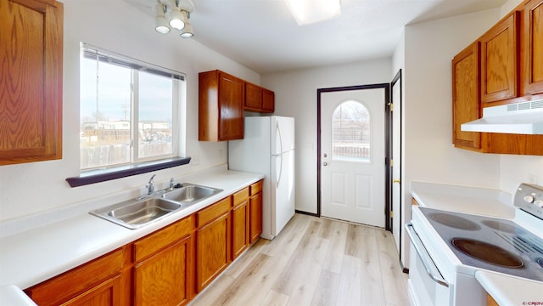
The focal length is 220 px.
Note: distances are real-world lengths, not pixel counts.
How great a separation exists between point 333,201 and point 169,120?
2.59 meters

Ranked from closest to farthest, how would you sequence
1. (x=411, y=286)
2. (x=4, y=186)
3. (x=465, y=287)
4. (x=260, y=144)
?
(x=465, y=287)
(x=4, y=186)
(x=411, y=286)
(x=260, y=144)

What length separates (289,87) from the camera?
364 cm

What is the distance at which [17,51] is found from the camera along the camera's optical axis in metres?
0.99

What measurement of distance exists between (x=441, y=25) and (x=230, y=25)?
193 centimetres

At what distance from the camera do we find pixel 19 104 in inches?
39.4

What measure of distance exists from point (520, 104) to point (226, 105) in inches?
90.0

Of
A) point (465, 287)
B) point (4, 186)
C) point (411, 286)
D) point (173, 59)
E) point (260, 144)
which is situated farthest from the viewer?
point (260, 144)

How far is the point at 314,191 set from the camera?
3553mm

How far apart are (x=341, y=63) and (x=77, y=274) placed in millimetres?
3499

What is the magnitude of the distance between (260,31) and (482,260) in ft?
7.87

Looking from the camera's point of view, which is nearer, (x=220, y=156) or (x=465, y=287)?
(x=465, y=287)

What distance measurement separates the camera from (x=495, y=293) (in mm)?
844

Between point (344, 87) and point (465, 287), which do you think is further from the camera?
point (344, 87)

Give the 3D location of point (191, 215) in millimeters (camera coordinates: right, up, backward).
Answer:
(-615, -479, -1683)

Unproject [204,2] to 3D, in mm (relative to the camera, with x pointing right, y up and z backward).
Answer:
(-531, 1194, -1748)

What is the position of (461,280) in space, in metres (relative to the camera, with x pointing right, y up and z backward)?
(0.87, -0.58, -1.00)

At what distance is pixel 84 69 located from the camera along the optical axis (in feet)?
5.26

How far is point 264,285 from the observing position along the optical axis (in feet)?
6.66

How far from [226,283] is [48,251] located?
140 cm

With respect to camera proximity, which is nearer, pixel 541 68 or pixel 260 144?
pixel 541 68

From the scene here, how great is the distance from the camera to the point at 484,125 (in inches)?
45.3

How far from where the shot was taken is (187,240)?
1.66 metres
